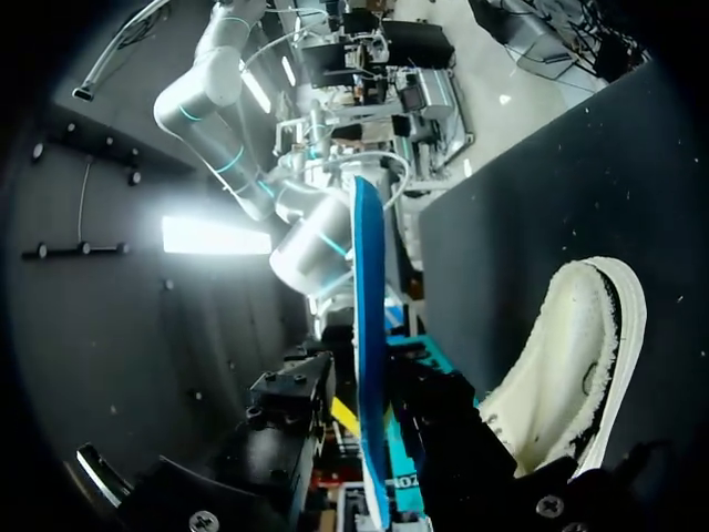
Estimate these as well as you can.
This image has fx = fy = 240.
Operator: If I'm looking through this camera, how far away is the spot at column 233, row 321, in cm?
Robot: 332.7
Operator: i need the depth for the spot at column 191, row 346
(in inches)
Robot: 91.4
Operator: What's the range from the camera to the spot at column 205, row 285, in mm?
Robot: 2728
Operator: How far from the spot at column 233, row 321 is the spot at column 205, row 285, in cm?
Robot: 86.8
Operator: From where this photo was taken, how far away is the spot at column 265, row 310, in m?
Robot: 4.376
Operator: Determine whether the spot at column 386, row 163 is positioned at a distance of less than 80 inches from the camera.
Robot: No.
